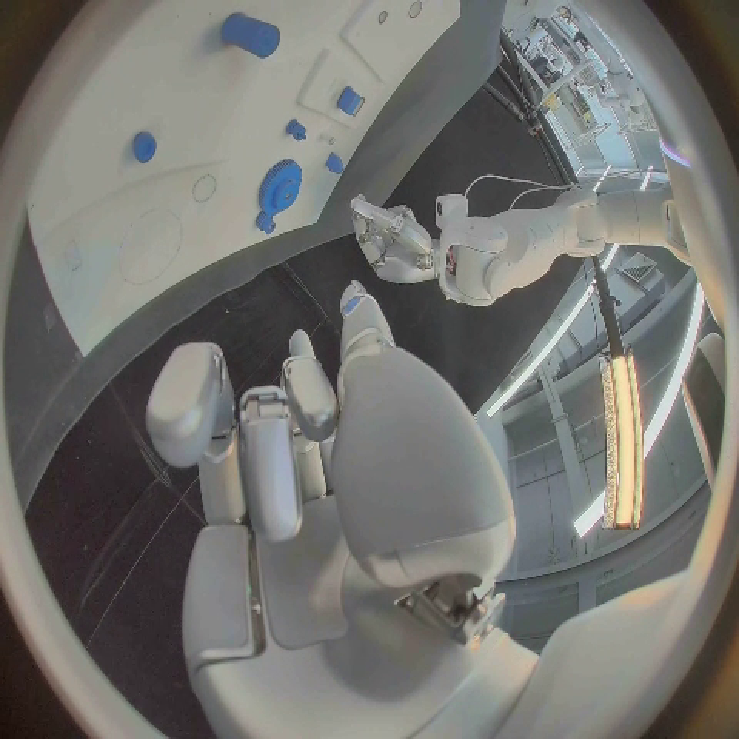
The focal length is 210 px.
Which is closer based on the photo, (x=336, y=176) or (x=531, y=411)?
(x=336, y=176)

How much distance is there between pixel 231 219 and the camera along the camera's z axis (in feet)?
0.61

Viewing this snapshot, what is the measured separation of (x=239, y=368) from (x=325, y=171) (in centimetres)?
67.6

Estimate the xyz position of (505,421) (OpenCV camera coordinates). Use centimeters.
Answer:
(200.1, 57.5, 245.8)

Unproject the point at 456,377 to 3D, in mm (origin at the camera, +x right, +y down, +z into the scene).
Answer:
(569, 40, 1177)

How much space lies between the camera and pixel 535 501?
1.96 m

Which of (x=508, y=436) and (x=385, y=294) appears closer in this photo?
(x=385, y=294)

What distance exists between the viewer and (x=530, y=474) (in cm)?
214.4

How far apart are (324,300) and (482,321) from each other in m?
0.86

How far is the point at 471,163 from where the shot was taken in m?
0.54

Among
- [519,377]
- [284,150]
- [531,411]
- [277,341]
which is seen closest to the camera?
[284,150]

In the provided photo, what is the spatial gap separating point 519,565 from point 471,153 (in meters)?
3.35

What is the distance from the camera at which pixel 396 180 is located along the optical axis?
0.57 meters

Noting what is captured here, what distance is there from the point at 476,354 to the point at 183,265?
1272mm

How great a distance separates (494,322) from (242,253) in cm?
119.2

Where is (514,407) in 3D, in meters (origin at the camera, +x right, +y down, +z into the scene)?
(2.161, 0.426, 2.454)

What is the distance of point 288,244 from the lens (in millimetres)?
359

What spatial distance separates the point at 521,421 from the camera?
2.48 meters

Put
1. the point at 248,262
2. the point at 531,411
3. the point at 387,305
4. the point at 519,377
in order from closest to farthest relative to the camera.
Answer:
the point at 248,262, the point at 387,305, the point at 519,377, the point at 531,411

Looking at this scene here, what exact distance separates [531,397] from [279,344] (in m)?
3.16

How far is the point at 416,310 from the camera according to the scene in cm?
103.6

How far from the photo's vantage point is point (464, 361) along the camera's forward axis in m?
1.12

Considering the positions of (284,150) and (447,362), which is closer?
(284,150)
